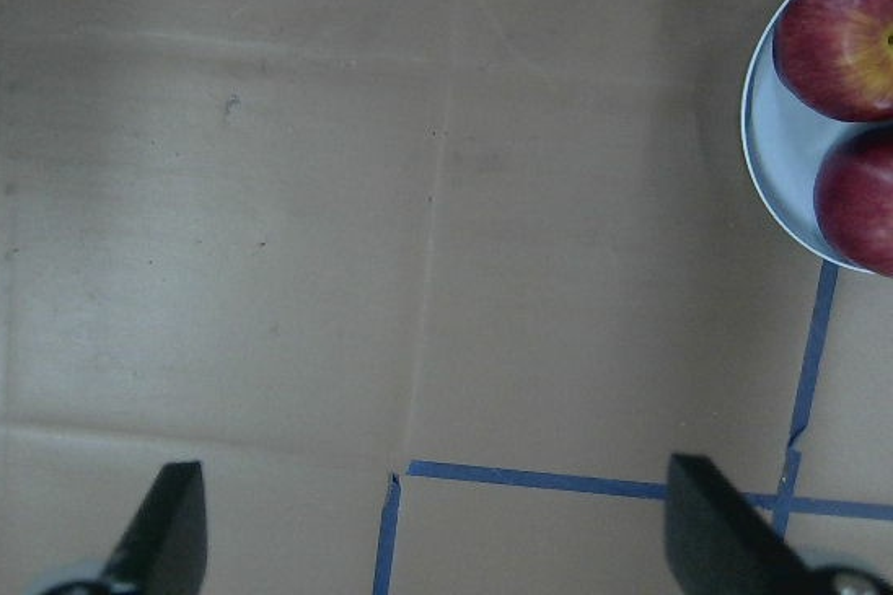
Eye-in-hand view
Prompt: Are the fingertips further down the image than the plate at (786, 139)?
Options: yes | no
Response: yes

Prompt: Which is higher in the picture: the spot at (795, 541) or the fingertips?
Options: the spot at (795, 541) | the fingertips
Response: the fingertips

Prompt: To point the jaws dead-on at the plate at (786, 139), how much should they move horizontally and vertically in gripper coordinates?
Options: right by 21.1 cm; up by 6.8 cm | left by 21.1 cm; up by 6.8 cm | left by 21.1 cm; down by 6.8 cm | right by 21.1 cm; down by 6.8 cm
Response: right by 21.1 cm; up by 6.8 cm

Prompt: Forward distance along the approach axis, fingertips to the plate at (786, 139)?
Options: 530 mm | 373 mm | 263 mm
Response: 263 mm

